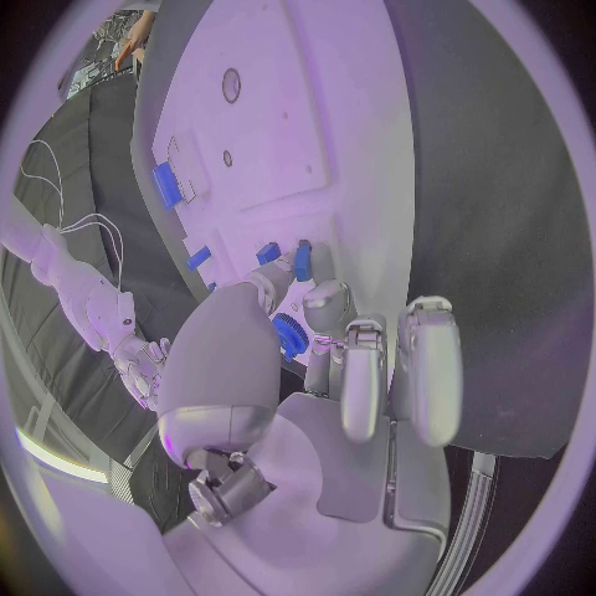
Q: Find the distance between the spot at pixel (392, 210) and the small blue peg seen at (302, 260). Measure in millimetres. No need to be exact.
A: 66 mm.
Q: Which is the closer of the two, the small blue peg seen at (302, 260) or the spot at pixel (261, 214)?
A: The small blue peg seen at (302, 260).
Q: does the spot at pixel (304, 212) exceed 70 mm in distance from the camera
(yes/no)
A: Yes.
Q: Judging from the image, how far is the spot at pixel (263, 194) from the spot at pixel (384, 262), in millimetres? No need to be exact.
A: 100 mm.
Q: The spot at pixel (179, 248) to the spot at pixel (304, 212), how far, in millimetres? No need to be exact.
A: 488 mm.
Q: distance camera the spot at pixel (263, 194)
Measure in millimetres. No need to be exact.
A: 121 mm.
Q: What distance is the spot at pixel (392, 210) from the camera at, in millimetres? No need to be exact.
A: 84 mm.
